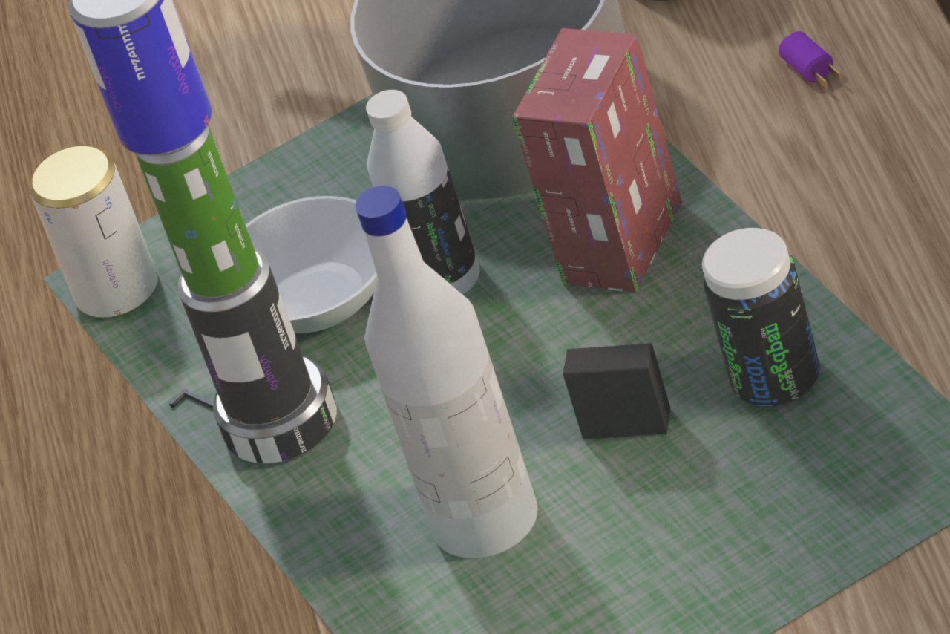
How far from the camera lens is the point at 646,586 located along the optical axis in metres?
2.86

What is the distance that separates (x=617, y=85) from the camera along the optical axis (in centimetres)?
300.2

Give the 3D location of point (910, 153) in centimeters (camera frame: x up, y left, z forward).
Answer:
(12.0, -31.9, 311.6)

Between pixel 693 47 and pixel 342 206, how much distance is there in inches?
12.23

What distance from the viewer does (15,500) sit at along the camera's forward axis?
420.1 centimetres

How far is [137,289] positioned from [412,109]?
247 millimetres

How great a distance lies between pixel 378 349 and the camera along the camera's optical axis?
2804 mm

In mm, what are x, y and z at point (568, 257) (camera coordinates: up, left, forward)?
(43, -68, 3075)

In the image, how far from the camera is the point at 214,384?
3008 mm

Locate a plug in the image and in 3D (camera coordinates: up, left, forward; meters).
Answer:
(807,58), at (0.194, -0.250, 3.187)

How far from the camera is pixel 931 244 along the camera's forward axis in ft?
9.97

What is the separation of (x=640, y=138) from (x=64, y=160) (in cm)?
43.2

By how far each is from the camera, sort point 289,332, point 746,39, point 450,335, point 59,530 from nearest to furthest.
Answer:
point 450,335, point 289,332, point 746,39, point 59,530

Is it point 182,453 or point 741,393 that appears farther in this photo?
point 182,453

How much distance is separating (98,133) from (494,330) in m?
1.58

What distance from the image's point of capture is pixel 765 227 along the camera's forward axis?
3.09 meters

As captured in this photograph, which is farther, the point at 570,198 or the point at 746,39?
the point at 746,39

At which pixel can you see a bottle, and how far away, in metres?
(442, 393), 2.812 metres

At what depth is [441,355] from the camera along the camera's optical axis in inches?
109.98
